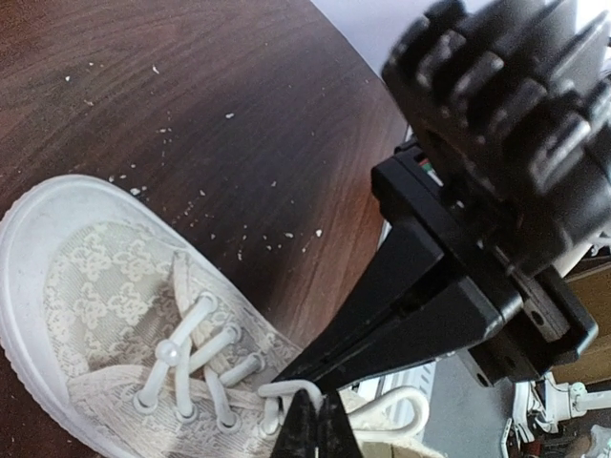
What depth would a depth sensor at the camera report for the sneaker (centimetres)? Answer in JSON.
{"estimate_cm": 10.5}
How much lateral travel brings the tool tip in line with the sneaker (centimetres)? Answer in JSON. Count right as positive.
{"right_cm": -6.7}
